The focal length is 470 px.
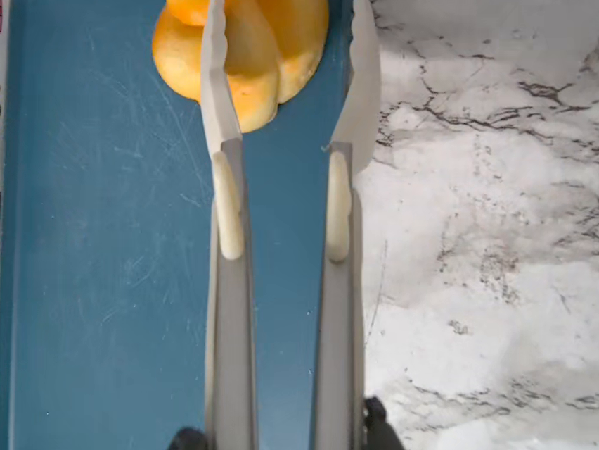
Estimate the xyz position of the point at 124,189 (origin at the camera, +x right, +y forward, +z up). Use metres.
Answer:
(-0.108, 0.285, 0.021)

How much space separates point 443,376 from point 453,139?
0.300 feet

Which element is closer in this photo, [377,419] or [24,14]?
[377,419]

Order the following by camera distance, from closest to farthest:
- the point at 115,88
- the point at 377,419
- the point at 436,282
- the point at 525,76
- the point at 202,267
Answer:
the point at 377,419, the point at 525,76, the point at 436,282, the point at 202,267, the point at 115,88

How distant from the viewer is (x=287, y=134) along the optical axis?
22.7 centimetres

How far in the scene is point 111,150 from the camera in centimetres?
29.0

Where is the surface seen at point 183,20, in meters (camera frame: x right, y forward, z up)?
(-0.055, 0.215, 0.090)

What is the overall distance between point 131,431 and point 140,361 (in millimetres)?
42

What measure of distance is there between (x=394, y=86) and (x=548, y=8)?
62mm

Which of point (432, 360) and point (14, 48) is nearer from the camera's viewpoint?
point (432, 360)

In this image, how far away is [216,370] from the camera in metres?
0.090

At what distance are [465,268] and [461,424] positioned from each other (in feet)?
0.194

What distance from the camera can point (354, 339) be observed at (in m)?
0.092

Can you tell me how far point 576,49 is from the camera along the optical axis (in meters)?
0.171

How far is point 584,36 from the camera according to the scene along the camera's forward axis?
16.9cm

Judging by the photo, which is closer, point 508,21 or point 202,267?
point 508,21

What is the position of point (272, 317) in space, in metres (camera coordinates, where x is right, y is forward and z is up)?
(-0.014, 0.238, -0.042)

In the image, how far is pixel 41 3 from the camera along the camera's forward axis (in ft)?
1.056

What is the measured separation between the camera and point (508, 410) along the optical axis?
19.1cm

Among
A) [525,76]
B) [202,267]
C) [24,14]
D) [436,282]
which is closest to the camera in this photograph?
[525,76]

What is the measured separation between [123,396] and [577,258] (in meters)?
0.257

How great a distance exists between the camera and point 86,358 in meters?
0.314

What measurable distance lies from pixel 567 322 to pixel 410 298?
58mm
